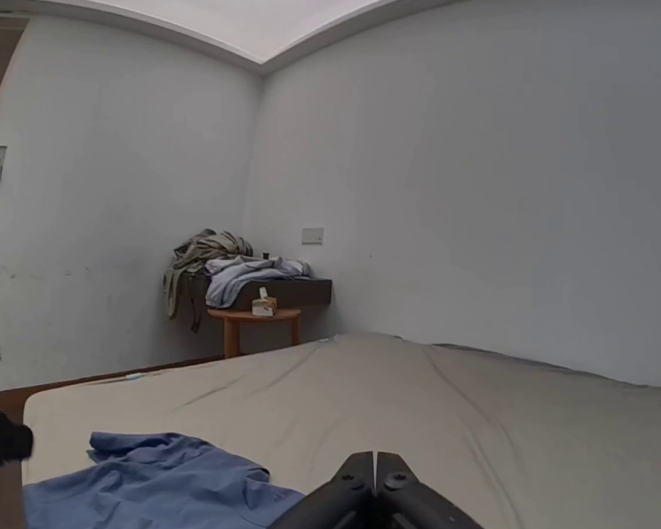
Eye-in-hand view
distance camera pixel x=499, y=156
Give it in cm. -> I'd say 127.3 centimeters.
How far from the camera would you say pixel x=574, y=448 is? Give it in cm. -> Close to 49.3 centimeters.
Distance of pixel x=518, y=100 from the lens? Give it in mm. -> Somewhere near 1213 millimeters.
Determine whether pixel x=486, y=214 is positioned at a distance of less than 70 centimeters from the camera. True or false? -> false
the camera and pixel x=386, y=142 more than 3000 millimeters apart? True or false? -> false
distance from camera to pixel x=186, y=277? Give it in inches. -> Somewhere near 75.3 inches.
